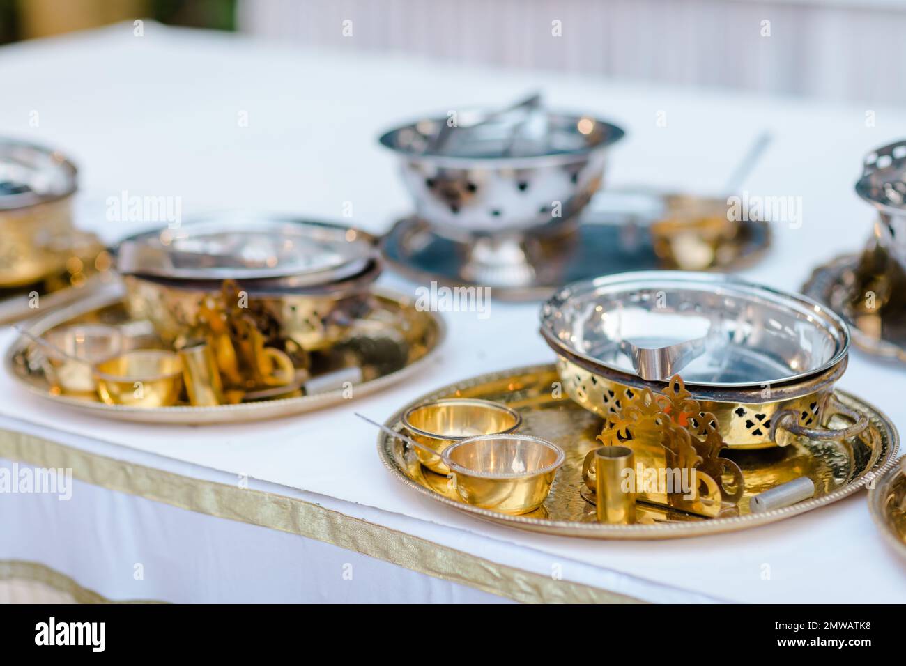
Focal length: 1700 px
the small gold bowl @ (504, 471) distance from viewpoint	0.960 m
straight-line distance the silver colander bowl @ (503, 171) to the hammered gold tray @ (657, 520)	0.400 m
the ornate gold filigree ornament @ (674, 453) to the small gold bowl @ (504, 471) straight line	0.097 m
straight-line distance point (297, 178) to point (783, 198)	0.466 m
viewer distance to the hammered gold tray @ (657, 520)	0.916 m
